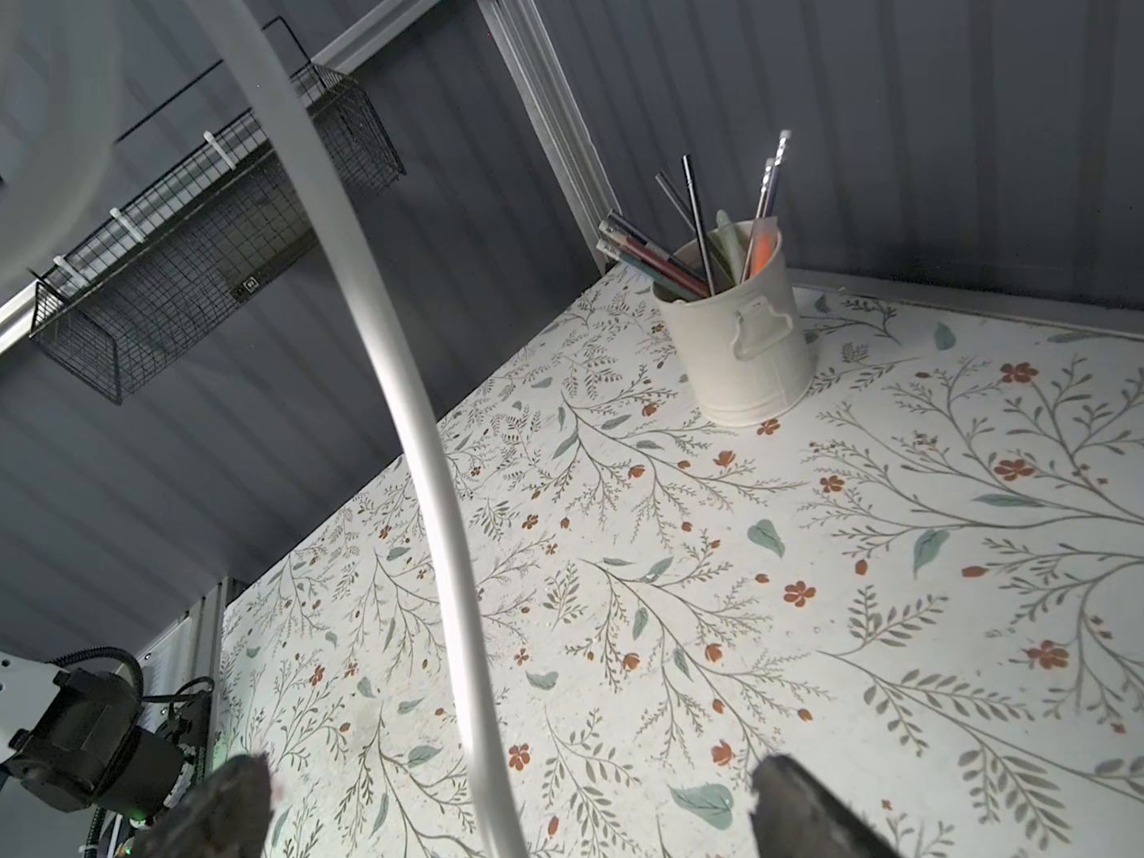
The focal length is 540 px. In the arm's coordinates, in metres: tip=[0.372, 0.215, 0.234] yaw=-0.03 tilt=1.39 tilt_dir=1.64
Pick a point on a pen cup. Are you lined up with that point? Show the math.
Pen cup: at (738, 338)
Spot straight below the gripper: below the picture
Error right in the picture ≈ 0.103 m
Error up in the picture ≈ 0.312 m
Picture right, in the arm's axes = (cos(yaw), sin(yaw)) = (cos(-0.03), sin(-0.03)) = (1.000, -0.030)
Picture up, in the arm's axes = (-sin(yaw), cos(yaw)) = (0.030, 1.000)
Move = error right × picture right + error up × picture up = 0.103 × (1.000, -0.030) + 0.312 × (0.030, 1.000) = (0.112, 0.309) m
Goal = tip + move = (0.372, 0.215) + (0.112, 0.309) = (0.484, 0.524) m
Length of the move = √(0.112² + 0.309²) = 0.329 m
Lined up (within 0.02 m)? 0.329 ≥ 0.02, so no
